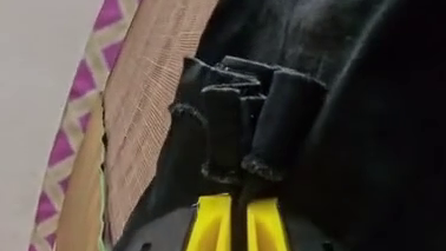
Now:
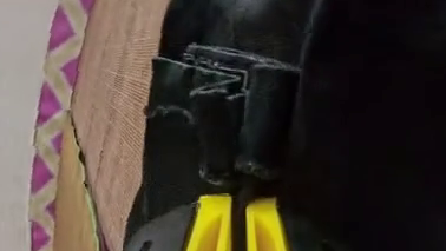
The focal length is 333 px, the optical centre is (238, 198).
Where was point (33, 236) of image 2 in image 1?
[40, 207]
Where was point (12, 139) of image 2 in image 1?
[40, 108]
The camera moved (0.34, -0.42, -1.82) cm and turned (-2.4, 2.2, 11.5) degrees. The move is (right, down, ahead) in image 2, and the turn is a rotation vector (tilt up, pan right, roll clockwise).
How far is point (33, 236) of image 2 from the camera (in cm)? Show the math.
In image 1: (40, 207)
Lens distortion: too large to triangulate
Depth by eye ≈ 216.6 cm
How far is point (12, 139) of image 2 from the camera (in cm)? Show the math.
In image 1: (40, 108)
Lens distortion: too large to triangulate
Depth by eye ≈ 188.1 cm
